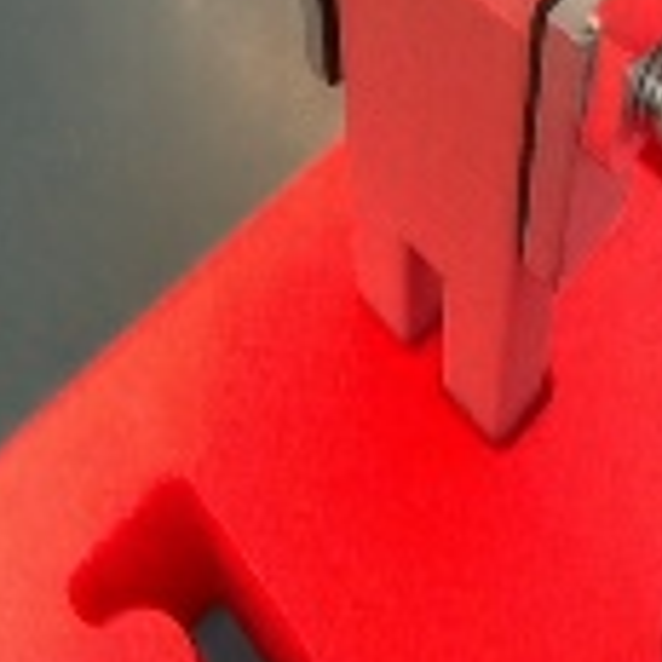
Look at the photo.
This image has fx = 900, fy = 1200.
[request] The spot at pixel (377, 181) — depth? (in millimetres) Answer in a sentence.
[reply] The spot at pixel (377, 181) is at a depth of 158 mm.
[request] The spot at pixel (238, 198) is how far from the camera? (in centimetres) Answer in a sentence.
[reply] The estimated depth of the spot at pixel (238, 198) from the camera is 26.6 cm.
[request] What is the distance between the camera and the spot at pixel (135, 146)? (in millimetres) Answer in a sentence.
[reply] From the viewpoint of this photo, the spot at pixel (135, 146) is 277 mm away.
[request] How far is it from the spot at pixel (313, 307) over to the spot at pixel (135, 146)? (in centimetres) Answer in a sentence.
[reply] The straight-line distance between the spot at pixel (313, 307) and the spot at pixel (135, 146) is 11.2 cm.
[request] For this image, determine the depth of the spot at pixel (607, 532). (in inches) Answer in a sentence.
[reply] The spot at pixel (607, 532) has a depth from the camera of 6.4 in.
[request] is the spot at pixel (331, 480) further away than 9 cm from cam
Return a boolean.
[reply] True
